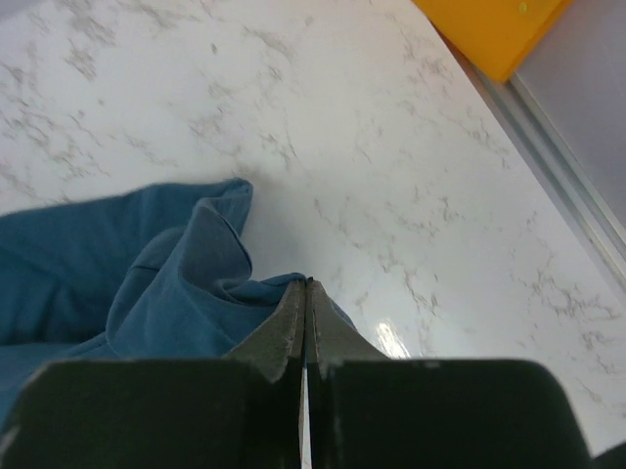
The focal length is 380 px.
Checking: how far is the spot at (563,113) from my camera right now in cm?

38.9

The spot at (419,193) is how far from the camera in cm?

37.6

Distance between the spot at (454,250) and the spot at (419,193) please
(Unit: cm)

6.4

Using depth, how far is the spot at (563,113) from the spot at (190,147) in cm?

39.2

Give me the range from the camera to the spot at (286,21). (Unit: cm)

42.9

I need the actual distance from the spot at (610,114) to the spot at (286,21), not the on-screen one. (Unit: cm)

33.9

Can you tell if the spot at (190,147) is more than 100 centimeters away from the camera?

no

